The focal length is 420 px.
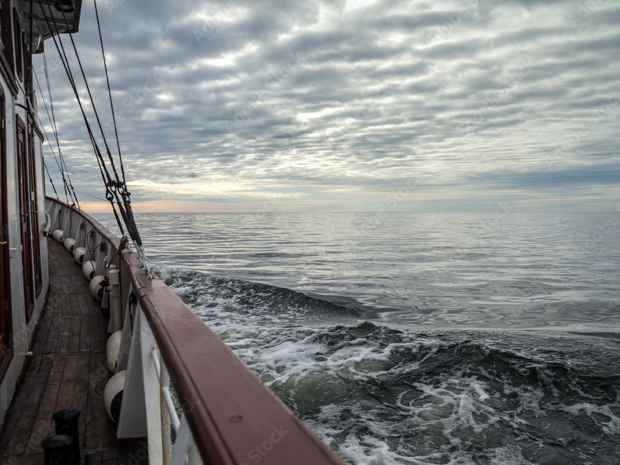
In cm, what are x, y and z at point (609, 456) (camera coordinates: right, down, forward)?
(271, 203, 385)

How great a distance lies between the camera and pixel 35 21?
603 centimetres

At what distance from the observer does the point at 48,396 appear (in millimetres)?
2905

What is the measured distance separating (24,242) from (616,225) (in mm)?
81655

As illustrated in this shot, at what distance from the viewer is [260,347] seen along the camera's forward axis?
21.1ft

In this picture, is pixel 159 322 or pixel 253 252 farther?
pixel 253 252

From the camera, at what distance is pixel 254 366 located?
18.3 ft

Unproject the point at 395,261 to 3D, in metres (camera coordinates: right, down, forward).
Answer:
(3.52, 1.21, 17.53)

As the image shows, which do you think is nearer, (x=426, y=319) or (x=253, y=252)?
(x=426, y=319)

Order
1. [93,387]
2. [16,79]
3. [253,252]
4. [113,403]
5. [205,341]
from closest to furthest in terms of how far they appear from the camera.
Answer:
[205,341] < [113,403] < [93,387] < [16,79] < [253,252]

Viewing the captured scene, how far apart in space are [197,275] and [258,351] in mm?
6805

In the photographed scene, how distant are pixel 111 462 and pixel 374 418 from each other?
2831 millimetres

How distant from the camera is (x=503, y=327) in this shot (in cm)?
780

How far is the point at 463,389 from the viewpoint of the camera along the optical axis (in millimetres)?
5062

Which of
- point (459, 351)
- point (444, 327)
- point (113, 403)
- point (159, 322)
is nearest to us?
point (159, 322)

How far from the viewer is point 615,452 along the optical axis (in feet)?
12.8

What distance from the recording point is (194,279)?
475 inches

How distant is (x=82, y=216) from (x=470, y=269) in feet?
41.8

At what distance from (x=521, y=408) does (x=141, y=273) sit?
426cm

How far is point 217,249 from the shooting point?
21.4 metres

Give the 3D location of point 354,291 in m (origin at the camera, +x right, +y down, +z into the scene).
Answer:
(1.18, 1.56, 11.15)

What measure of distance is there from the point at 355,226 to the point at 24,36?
52.4 metres

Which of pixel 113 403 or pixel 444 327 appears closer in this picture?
pixel 113 403
